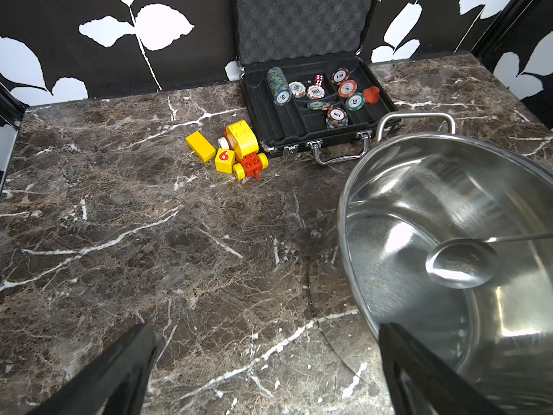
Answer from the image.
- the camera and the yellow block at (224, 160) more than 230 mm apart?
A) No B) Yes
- B
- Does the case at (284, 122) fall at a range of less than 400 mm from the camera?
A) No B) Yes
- A
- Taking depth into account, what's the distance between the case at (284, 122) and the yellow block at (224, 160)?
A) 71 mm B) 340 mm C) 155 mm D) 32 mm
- C
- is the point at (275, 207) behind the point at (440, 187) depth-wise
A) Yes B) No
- A
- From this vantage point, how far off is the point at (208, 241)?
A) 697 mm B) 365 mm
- B
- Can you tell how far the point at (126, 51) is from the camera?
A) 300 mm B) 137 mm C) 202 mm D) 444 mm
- D
